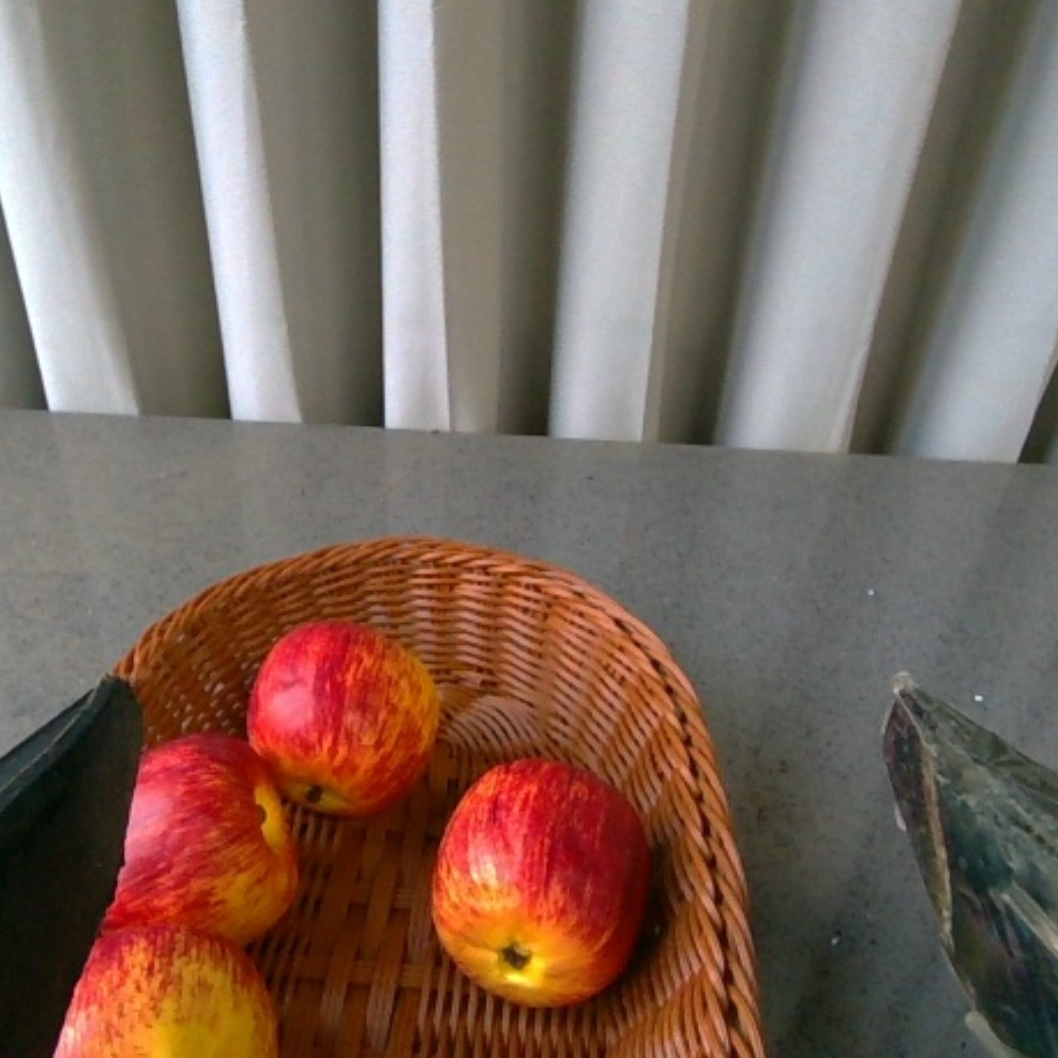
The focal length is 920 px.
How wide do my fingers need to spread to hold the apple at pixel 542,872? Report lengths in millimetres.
67 millimetres.
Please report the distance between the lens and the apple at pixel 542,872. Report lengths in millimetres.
272 millimetres.
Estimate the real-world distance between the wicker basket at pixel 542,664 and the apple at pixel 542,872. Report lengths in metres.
0.152 metres.
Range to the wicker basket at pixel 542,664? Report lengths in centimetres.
41.9 centimetres.
